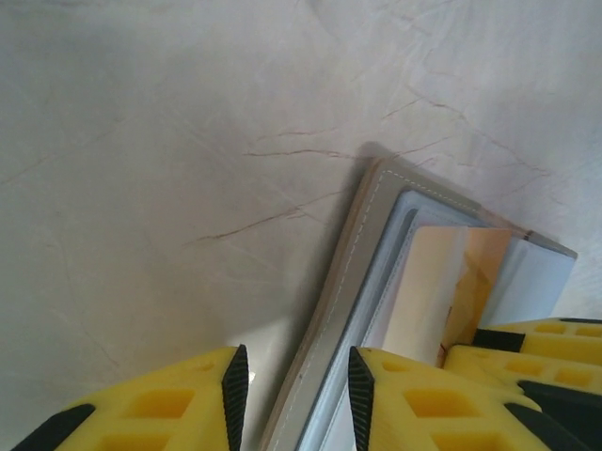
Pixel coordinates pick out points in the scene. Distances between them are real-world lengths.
How far do you reckon pixel <160, 163> is from pixel <275, 420>? No need to be exact. Tell me briefly.
Around 8cm.

How far does the camera sit from pixel <54, 306>? No need to be exact. Tell me briefly.
Close to 7cm.

Determine whether pixel <335, 203> is positioned at a distance of less than 4cm from the camera.
Nope

